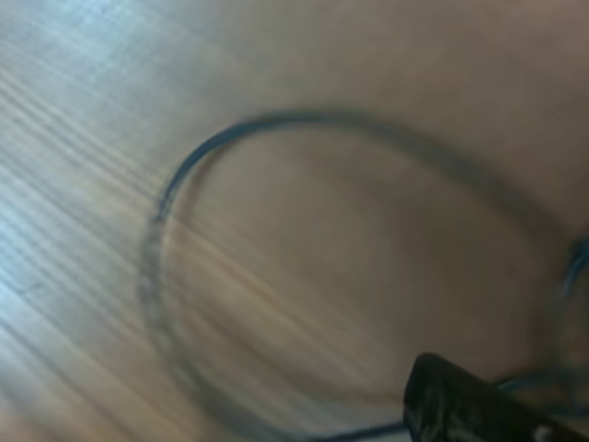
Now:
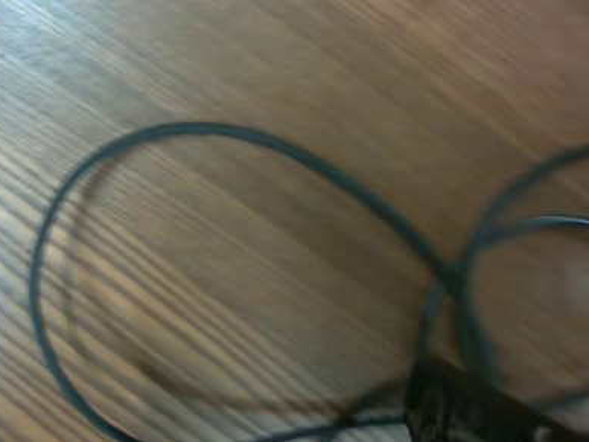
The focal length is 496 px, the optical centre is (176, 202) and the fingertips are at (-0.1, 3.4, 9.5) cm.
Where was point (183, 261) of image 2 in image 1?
[295, 246]
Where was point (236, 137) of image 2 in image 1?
[343, 125]
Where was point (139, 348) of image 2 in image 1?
[255, 336]
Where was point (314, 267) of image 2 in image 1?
[428, 251]
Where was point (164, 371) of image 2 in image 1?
[281, 359]
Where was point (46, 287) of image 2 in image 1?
[163, 277]
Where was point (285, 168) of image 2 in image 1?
[395, 153]
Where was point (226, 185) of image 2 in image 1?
[334, 170]
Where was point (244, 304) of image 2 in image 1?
[359, 289]
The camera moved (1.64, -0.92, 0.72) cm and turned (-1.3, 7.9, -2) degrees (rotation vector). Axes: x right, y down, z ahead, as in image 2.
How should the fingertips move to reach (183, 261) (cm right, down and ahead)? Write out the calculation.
Match in image 1: (295, 246)
Lens distortion: small
With the camera's turn undone = (295, 246) rotated by (1.3, -7.9, 2) degrees = (223, 237)
Shift in x = 223 − 183 = 40 px
Pixels from centre = 223 − 176 = 47 px
Depth = (focal length × move right − pixels from centre × move ahead) / shift = (496 × 1.64 − 47 × 0.72) / 40 = (813.44 − 33.84) / 40 = 779.6 / 40 = 19.5 cm
Right of the camera = (x − centre x) × depth / focal length = (183 − 176) × 19.5 / 496 = 0.3 cm
Down from the camera = (y − centre y) × depth / focal length = (261 − 202) × 19.5 / 496 = 2.3 cm
From the fingertips = (right, down, depth) − fingertips = (0.3, 2.3, 19.5) − (-0.1, 3.4, 9.5) = (0.4, -1.1, 10.0) cm
Between the fingers? no
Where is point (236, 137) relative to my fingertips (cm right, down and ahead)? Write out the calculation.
Match in image 1: (343, 125)
Lens distortion: small
With the camera's turn undone = (343, 125) rotated by (1.3, -7.9, 2) degrees = (273, 121)
Shift in x = 273 − 236 = 37 px
Pixels from centre = 273 − 176 = 97 px
Depth = (focal length × move right − pixels from centre × move ahead) / shift = (496 × 1.64 − 97 × 0.72) / 37 = (813.44 − 69.84) / 37 = 743.6 / 37 = 20.1 cm
Right of the camera = (x − centre x) × depth / focal length = (236 − 176) × 20.1 / 496 = 2.4 cm
Down from the camera = (y − centre y) × depth / focal length = (137 − 202) × 20.1 / 496 = -2.6 cm
From the fingertips = (right, down, depth) − fingertips = (2.4, -2.6, 20.1) − (-0.1, 3.4, 9.5) = (2.5, -6.0, 10.6) cm
Between the fingers? no
